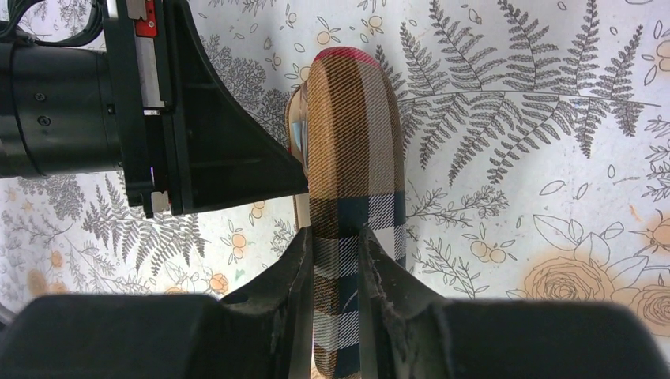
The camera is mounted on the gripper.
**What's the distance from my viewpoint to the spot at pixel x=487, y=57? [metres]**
roughly 0.18 m

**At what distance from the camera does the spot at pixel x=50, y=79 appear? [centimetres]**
roughly 13 cm

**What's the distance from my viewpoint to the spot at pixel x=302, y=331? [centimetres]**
roughly 8 cm

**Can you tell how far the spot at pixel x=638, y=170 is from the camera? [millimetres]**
roughly 162 mm

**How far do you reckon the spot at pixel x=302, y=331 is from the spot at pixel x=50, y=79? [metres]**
roughly 0.14 m

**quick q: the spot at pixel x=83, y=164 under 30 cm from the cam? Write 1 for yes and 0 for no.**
1

